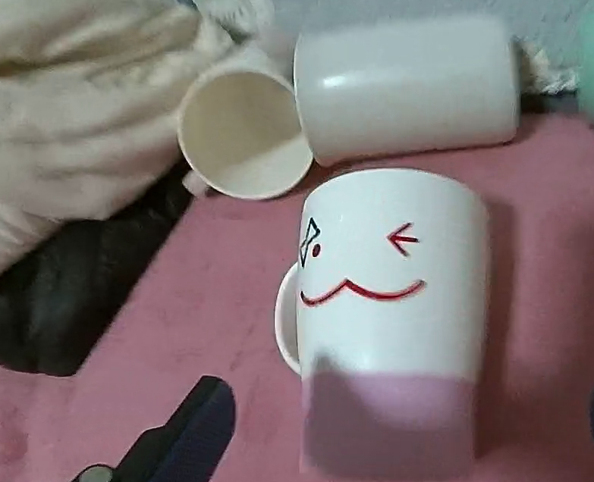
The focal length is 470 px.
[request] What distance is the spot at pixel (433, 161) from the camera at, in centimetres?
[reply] 24.8 cm
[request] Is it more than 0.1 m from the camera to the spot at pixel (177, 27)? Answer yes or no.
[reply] Yes
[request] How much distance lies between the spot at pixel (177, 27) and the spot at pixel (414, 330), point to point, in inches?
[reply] 10.2 in
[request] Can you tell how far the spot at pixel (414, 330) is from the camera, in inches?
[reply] 5.5 in
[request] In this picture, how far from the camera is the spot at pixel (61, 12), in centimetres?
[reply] 24.0 cm
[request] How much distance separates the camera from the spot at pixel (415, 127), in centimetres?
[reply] 22.5 cm
